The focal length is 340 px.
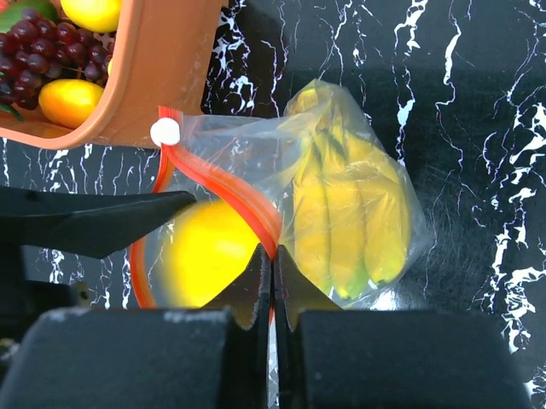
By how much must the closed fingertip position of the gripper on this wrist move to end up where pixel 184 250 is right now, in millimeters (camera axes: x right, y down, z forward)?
(-52, 6, 46)

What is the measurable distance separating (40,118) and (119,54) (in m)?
0.244

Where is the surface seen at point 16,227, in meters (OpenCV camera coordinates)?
(-0.124, 0.009, 0.158)

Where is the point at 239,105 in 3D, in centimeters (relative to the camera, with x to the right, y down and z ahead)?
(-4.5, -12.5, 40.5)

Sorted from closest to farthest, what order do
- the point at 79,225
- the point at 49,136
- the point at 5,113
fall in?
1. the point at 79,225
2. the point at 49,136
3. the point at 5,113

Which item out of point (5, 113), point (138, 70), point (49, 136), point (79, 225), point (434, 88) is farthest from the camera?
point (5, 113)

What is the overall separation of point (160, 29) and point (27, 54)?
0.659 feet

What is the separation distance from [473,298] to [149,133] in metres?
0.367

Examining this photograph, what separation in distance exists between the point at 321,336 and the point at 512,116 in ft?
1.220

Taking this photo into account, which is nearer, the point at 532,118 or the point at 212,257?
the point at 212,257

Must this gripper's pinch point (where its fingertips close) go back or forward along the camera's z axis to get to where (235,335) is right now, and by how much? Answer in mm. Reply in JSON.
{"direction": "back", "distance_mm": 107}

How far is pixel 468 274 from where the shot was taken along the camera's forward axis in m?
0.333

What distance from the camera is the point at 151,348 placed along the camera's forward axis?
0.032 metres

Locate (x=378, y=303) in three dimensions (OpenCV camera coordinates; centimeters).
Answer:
(11.1, 10.4, 36.3)

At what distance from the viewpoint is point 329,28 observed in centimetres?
36.6

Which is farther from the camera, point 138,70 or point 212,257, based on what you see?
point 138,70

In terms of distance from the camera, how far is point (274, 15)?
38.6 cm

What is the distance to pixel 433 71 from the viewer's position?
0.335 meters

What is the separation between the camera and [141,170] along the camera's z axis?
455 millimetres

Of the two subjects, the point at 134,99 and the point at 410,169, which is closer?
the point at 134,99

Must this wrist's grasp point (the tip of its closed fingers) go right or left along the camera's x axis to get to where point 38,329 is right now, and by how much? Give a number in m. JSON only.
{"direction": "left", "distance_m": 0.023}

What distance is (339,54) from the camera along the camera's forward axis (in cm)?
36.4

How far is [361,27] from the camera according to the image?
0.356m

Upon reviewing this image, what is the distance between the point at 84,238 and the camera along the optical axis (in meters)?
0.186

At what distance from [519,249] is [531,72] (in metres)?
0.167

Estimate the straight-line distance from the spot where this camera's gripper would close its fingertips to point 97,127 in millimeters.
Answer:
200

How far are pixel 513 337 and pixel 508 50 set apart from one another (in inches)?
10.91
